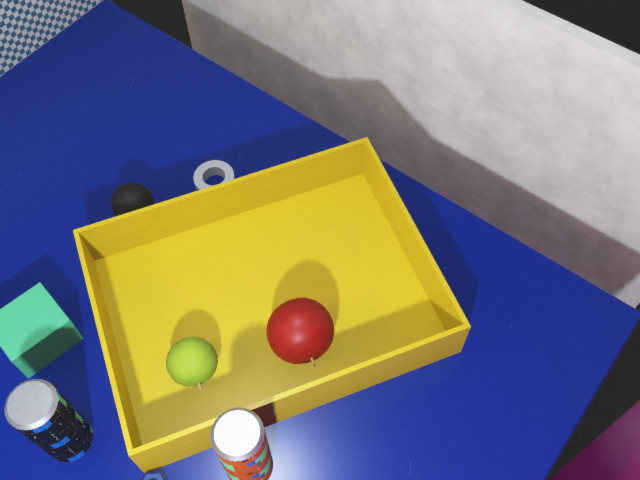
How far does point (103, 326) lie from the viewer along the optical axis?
83.1 centimetres

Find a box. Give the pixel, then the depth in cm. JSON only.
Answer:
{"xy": [35, 330], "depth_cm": 83.8}

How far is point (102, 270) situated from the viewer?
37.01 inches

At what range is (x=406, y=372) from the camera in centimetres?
86.3

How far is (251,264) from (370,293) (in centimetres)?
16.2

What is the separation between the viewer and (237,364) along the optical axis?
869 mm

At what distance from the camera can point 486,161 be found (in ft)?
3.832

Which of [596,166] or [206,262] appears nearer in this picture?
[206,262]

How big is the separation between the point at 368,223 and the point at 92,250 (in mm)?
368

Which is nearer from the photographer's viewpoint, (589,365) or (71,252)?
(589,365)

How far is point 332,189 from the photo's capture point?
1003mm

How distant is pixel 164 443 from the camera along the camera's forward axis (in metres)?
0.750

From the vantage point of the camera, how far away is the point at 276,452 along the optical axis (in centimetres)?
81.6

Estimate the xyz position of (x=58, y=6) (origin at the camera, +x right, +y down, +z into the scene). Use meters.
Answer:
(-0.422, -0.377, 1.148)

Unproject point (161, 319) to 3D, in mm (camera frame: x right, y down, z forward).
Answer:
(-201, 101, 902)

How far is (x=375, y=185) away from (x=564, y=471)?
0.759 meters

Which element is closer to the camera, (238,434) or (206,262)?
(238,434)

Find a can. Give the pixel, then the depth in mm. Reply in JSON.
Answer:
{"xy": [48, 420], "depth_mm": 708}

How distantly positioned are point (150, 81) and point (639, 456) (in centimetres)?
86.5
